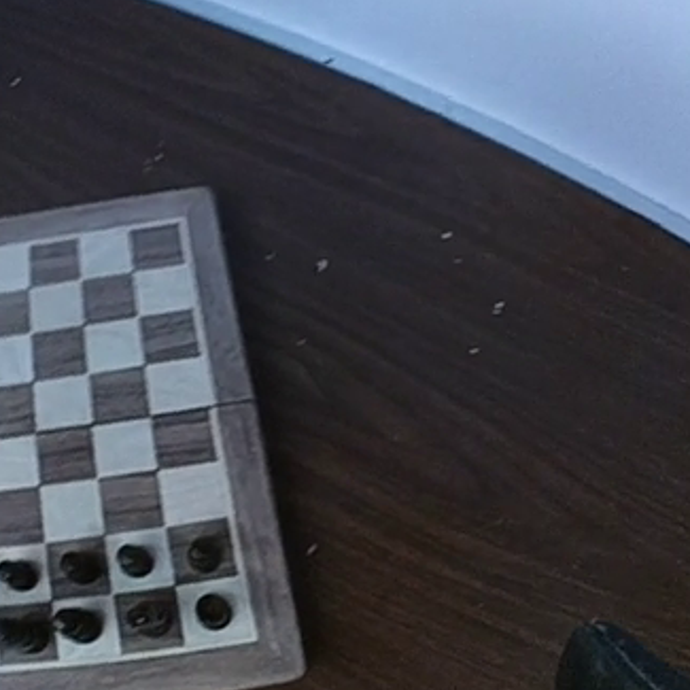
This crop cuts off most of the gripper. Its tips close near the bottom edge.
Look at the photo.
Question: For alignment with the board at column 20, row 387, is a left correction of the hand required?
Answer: yep

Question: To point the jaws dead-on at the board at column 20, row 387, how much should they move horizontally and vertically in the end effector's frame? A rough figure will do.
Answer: left 13 centimetres, down 11 centimetres

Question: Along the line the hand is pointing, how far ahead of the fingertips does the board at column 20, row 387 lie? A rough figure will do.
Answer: 26 centimetres

